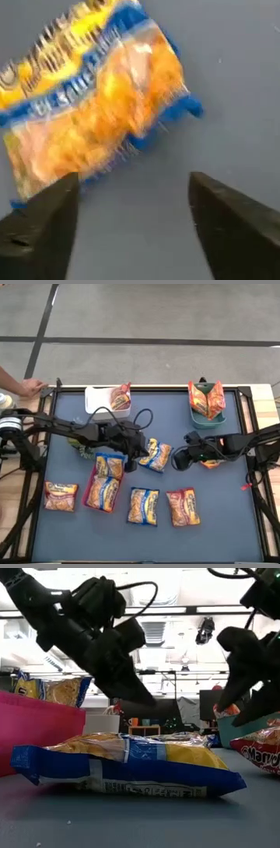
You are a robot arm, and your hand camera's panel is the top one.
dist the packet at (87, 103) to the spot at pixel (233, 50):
3.4in.
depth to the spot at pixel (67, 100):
6.5in.
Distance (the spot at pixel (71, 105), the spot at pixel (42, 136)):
1.0in.
